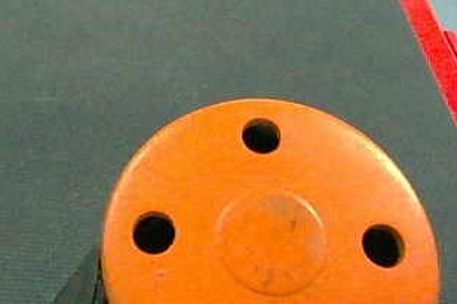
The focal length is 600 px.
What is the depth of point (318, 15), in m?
0.461
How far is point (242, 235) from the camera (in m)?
0.072
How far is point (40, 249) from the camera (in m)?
0.284
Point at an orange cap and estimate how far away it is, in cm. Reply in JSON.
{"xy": [270, 249], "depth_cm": 7.1}
